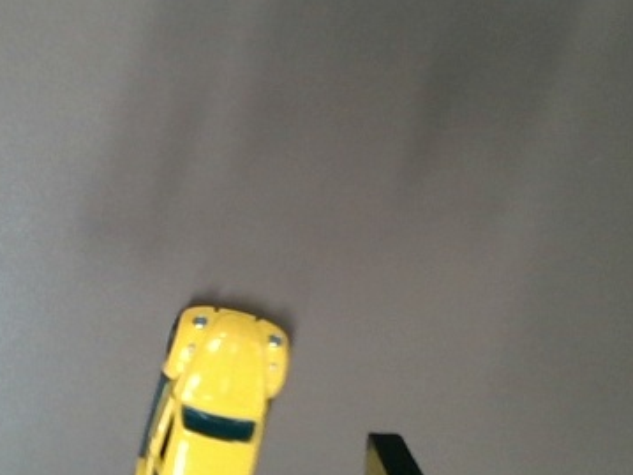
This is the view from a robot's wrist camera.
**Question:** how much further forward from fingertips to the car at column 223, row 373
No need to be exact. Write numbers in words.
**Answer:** Ten centimetres

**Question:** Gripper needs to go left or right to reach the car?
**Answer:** Right

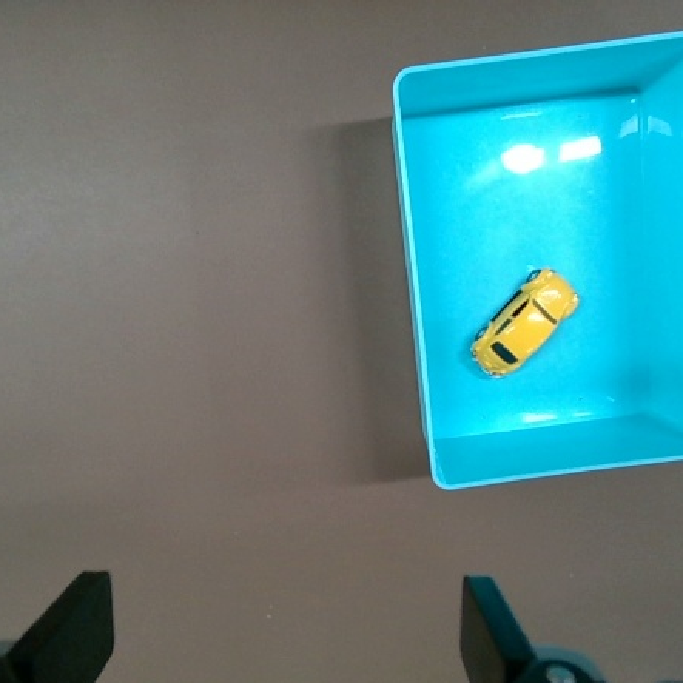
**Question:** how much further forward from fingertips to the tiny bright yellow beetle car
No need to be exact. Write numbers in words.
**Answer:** Thirty-seven centimetres

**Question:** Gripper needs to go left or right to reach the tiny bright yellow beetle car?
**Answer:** Right

